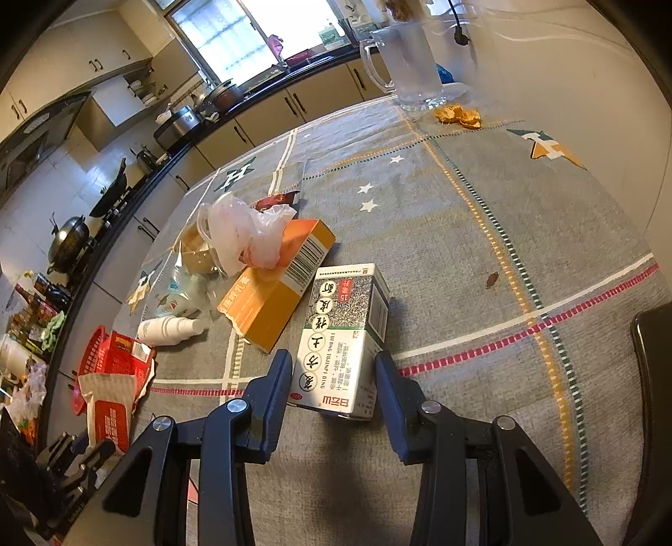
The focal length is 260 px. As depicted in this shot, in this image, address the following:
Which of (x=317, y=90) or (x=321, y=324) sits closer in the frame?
(x=321, y=324)

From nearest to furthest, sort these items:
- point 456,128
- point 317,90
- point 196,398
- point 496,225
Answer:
1. point 496,225
2. point 196,398
3. point 456,128
4. point 317,90

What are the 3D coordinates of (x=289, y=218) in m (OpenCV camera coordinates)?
(-0.028, -0.049, 0.169)

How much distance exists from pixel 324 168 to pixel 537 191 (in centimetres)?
24.3

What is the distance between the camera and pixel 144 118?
1.355 meters

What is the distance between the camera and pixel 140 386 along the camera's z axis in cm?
21.0

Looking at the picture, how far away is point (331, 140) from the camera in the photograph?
35.0cm

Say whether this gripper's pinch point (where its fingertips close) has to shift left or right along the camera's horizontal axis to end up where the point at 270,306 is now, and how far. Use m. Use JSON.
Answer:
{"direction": "left", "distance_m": 0.043}

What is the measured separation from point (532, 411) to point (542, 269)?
8.8cm

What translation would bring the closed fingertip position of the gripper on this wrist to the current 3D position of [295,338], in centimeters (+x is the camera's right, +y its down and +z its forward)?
(-2.5, -0.3, 4.4)

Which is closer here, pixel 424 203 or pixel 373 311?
pixel 373 311

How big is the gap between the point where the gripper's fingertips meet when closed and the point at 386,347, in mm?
34

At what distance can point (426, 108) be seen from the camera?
30.3 cm

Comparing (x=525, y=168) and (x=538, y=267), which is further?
(x=525, y=168)

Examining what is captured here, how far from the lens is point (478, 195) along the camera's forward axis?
0.175 metres

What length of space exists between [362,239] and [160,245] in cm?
43.2

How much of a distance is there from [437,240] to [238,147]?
165.7 cm

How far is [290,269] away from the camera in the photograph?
0.585ft

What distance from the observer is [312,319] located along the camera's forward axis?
0.421ft

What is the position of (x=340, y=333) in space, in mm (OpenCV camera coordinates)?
(4, 20, 119)

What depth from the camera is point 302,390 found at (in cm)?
11.2

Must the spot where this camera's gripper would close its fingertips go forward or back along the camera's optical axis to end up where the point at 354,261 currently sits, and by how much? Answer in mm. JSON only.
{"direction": "forward", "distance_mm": 61}

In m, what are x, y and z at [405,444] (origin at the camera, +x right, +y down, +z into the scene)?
(0.023, 0.047, 0.066)

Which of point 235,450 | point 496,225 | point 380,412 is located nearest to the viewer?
point 235,450

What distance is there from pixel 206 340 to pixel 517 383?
0.235m

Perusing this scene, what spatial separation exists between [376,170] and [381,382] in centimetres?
22.4

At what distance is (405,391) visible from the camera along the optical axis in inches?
3.46
